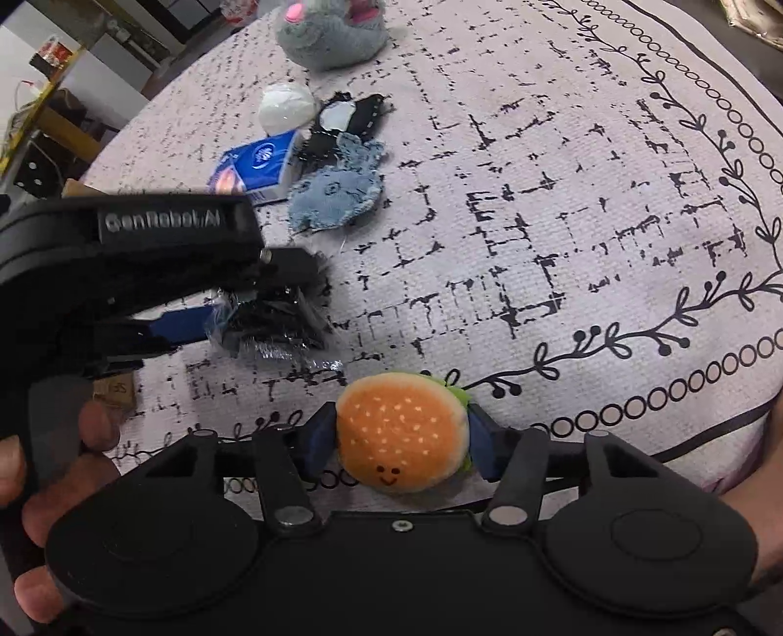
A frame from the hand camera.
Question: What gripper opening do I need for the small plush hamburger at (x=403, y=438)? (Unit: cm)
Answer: 4.5 centimeters

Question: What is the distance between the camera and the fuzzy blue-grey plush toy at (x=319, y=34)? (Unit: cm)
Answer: 20.4 centimeters

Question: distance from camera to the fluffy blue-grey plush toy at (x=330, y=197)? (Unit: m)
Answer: 0.186 meters

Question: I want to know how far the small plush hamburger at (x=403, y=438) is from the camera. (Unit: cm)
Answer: 11.5 centimeters

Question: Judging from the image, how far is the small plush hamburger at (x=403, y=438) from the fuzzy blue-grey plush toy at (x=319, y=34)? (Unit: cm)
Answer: 27.5 centimeters

